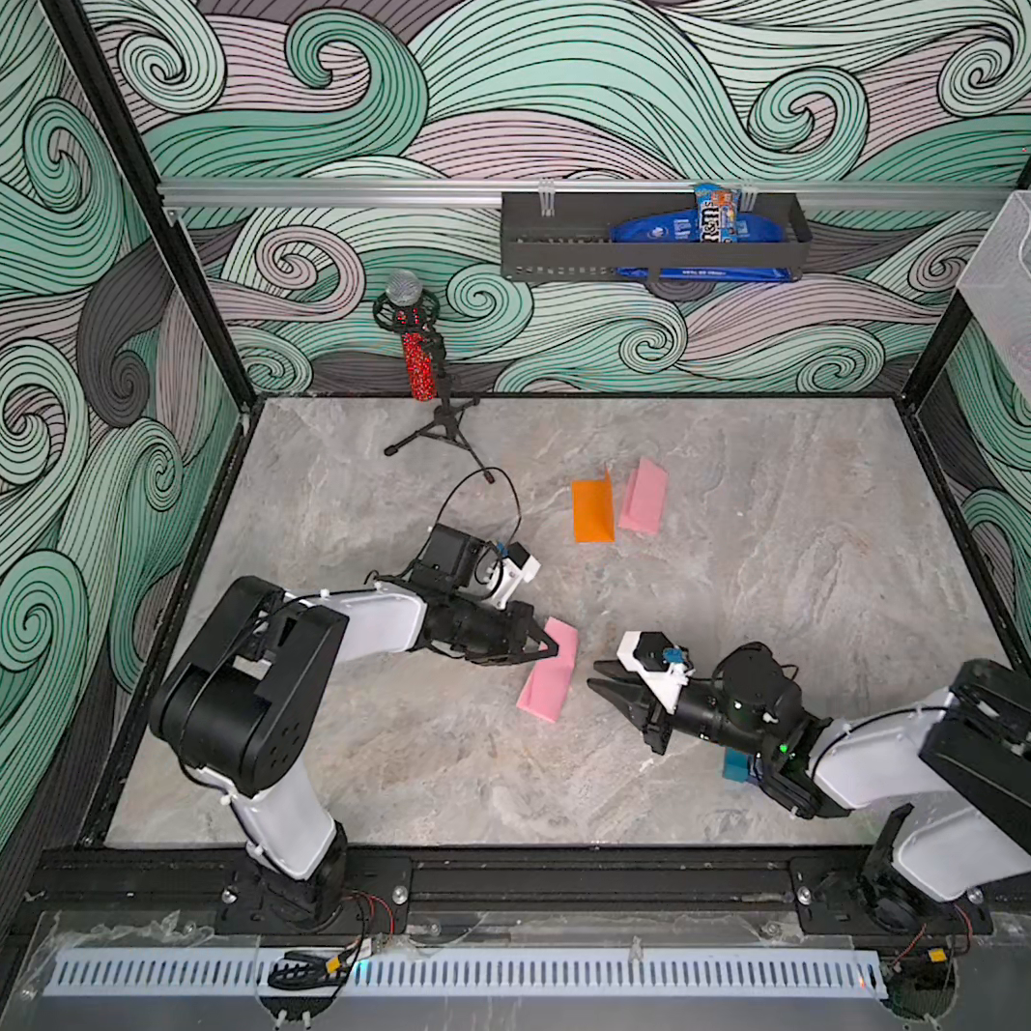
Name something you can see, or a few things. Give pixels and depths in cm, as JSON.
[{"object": "microphone on tripod", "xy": [406, 307], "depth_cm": 100.3}, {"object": "white slotted cable duct", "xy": [387, 970], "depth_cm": 71.1}, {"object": "blue snack packet", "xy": [717, 219], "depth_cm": 91.7}]
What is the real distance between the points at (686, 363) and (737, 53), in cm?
50.7
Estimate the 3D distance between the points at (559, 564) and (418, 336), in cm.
38.8
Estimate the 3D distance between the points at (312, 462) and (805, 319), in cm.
84.2
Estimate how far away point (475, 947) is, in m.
0.719
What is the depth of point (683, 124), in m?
0.916
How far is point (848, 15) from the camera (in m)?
0.825
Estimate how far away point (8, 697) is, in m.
0.731
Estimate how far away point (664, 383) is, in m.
1.254
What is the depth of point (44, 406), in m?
0.786
